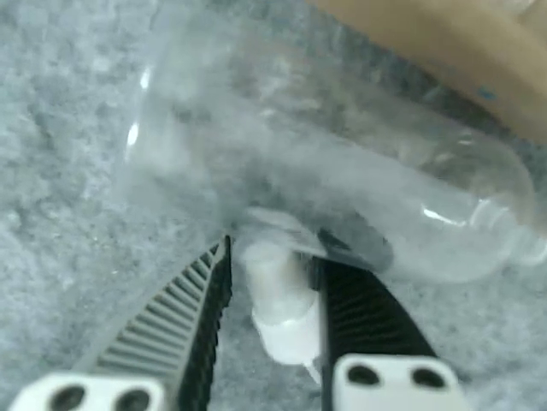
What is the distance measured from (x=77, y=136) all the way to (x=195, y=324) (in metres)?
0.068

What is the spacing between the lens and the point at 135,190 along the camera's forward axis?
12.3 cm

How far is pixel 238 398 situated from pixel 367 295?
0.262ft

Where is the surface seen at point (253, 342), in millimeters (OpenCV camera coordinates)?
(-7, 50, 144)

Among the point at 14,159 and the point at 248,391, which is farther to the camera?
the point at 248,391

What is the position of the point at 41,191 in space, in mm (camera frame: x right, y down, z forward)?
(-72, -5, 121)

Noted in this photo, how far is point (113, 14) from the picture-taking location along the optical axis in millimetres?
106

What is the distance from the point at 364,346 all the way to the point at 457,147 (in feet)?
0.246

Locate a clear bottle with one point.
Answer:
[342,187]

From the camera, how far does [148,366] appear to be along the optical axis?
0.082 meters

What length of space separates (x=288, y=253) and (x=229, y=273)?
20 millimetres

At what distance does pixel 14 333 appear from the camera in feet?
0.451

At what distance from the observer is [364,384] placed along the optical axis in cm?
7.9

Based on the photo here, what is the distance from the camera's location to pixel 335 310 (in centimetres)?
10.1

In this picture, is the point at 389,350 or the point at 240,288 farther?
the point at 240,288

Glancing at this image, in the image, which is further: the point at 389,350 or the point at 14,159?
the point at 14,159

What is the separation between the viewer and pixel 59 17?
10.5cm

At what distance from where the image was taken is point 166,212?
127 millimetres
